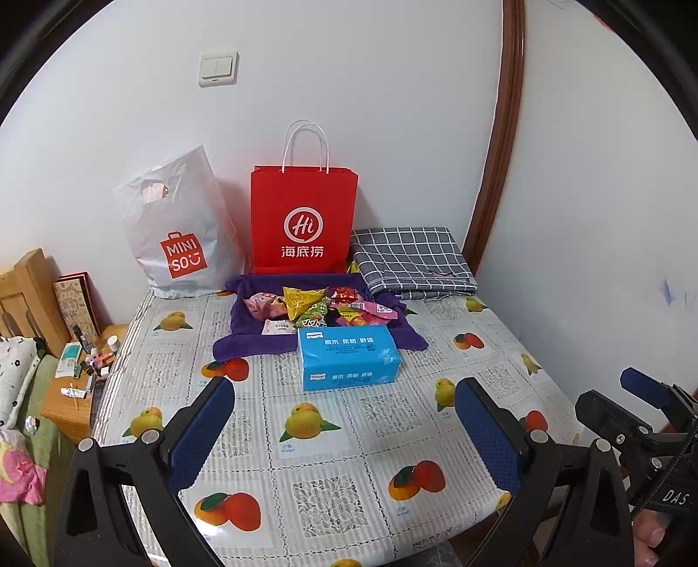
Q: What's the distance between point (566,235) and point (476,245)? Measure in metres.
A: 0.346 m
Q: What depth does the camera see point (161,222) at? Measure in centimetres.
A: 42.4 cm
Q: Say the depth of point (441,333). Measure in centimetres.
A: 56.2 cm
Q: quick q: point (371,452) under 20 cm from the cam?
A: No
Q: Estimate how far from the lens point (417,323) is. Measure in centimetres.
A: 58.0 cm
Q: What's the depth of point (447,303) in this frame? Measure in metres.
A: 0.660 m
